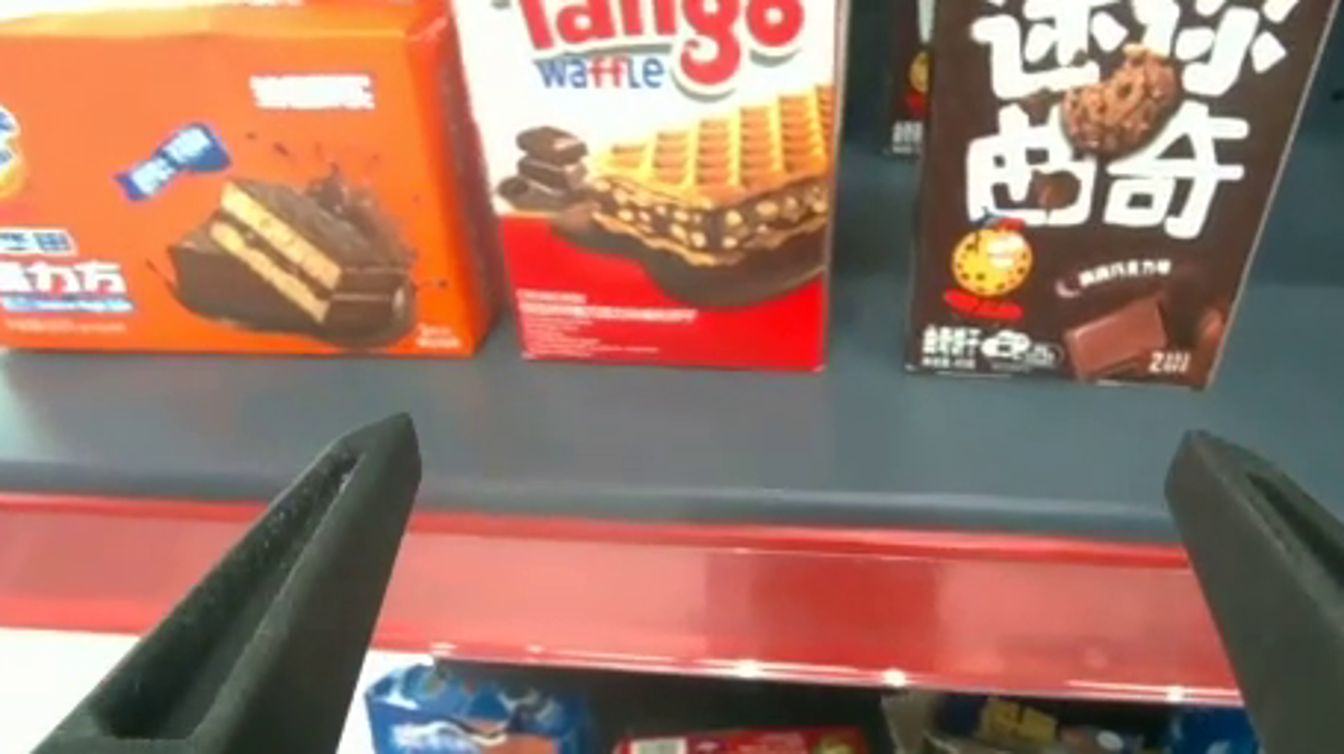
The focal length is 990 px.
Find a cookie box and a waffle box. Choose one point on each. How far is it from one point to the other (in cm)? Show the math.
Cookie box: at (1115, 163), depth ≈ 25.5 cm
Waffle box: at (667, 163), depth ≈ 26.6 cm
Offset across the image ≈ 11.7 cm
Depth offset = 26.6 − 25.5 = 1.1 cm
Distance = √(offset across the image² + depth offset²) = √(11.7² + 1.1²) = 11.8 cm
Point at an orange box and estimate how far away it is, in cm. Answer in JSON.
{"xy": [172, 175], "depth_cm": 28.6}
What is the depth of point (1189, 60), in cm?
23.8
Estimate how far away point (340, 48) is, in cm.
25.8
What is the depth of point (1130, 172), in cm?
25.6
